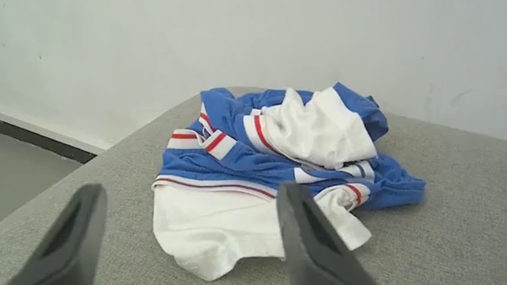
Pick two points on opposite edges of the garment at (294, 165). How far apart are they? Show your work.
Physical span ≈ 17.3 cm
Edges: (154, 197), (374, 148)
Apparent span = √((374 - 154)² + (197 - 148)²) = 225 px
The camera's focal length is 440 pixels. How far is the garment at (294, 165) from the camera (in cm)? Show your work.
Depth = focal length · physical span / apparent span = 440 · 17.3 / 225 = 33.8 cm
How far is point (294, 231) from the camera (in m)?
0.090
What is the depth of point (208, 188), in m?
0.350
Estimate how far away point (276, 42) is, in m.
0.722
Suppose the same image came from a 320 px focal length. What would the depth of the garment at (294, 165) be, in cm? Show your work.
Depth = focal length · physical span / apparent span = 320 · 17.3 / 225 = 24.6 cm
